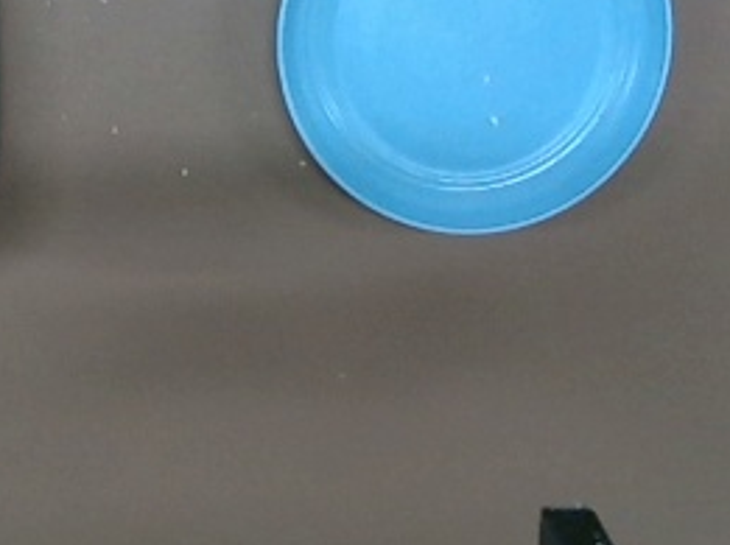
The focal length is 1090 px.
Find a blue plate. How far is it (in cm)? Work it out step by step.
Location: (479, 18)
Opposite edges: (278, 37), (669, 37)
Size in pixels = 669 - 278 = 391 px
Real size ≈ 19.7 cm
Distance = focal length · real size / size in pixels = 1090 · 19.7 / 391 = 54.9 cm
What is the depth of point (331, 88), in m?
0.556
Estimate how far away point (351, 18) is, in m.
0.552
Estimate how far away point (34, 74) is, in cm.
56.3
